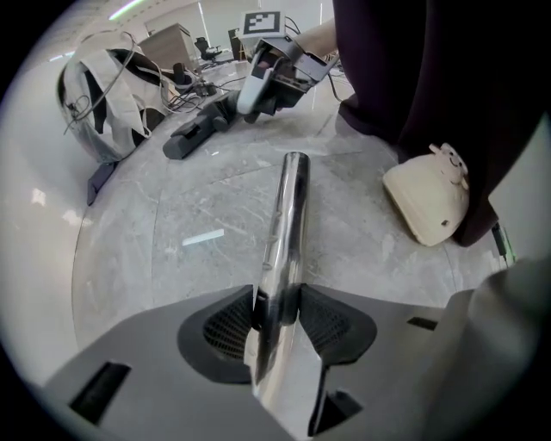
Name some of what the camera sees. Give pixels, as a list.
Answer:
- wand (289,208)

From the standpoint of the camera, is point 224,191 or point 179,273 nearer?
point 179,273

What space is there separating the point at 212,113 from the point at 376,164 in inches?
11.67

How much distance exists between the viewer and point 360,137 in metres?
0.196

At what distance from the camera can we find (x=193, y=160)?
0.193 m

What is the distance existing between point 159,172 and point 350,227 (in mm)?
324

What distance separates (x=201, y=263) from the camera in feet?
0.411

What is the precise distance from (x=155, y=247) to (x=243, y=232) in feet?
0.409

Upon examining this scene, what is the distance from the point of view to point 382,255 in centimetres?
11.6

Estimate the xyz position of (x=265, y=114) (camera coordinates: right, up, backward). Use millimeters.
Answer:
(-19, 239, -239)

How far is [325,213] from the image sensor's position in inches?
5.48

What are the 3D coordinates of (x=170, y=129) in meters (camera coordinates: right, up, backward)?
(-0.298, 0.270, -0.266)

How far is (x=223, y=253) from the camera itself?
12.9 cm

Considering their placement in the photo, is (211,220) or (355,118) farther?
(355,118)

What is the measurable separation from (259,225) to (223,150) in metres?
0.155

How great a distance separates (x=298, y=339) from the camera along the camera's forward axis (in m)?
0.095

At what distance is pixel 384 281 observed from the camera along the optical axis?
10.5 centimetres

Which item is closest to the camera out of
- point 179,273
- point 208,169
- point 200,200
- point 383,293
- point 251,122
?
point 383,293
